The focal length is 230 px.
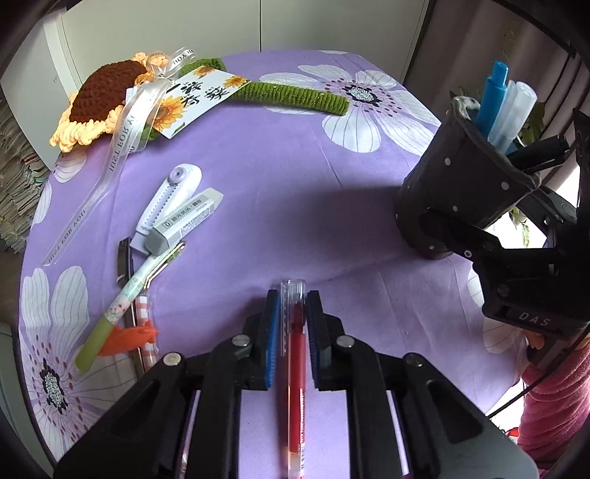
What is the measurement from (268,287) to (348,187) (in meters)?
0.10

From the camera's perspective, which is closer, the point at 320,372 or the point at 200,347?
the point at 320,372

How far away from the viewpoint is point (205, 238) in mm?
144

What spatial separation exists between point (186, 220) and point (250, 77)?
24.8cm

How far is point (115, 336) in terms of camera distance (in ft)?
0.31

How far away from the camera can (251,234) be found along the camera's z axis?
0.15 meters

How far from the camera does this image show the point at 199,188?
162 millimetres

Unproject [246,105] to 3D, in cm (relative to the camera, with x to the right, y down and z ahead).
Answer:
(-5.6, -15.2, 21.7)

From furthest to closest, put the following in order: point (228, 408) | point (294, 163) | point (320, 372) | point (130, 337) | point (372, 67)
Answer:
point (372, 67), point (294, 163), point (130, 337), point (320, 372), point (228, 408)

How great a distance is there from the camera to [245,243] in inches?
5.69

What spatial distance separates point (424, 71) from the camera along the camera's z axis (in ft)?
1.83

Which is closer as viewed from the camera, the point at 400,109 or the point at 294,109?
the point at 294,109

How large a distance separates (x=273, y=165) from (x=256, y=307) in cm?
11.1

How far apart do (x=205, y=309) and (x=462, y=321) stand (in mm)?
179

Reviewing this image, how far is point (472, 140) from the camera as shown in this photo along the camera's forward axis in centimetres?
7.3

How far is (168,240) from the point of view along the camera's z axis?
12.1cm

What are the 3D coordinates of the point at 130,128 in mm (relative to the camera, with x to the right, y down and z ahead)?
(-152, -104, 147)
